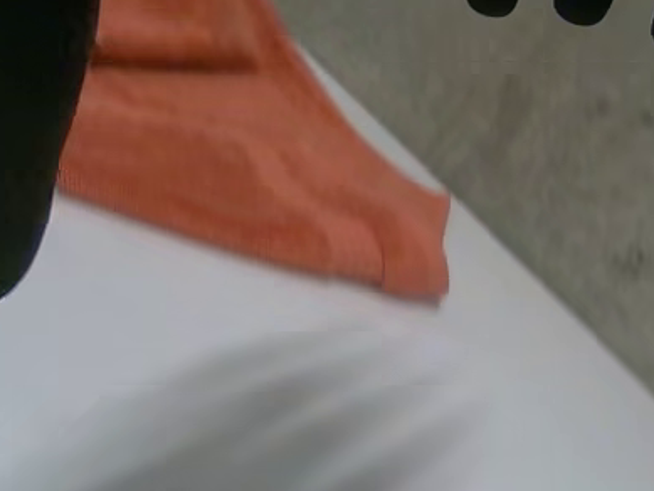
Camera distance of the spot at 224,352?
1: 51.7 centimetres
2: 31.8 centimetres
2
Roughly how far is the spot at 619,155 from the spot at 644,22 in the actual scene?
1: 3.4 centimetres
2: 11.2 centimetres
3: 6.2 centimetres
2
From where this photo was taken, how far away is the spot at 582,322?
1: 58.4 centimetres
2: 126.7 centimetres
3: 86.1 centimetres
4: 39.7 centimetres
1
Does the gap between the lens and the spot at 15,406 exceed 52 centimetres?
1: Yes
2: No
2
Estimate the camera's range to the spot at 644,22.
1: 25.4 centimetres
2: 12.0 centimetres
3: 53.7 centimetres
3
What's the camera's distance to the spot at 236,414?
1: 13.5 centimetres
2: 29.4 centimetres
2
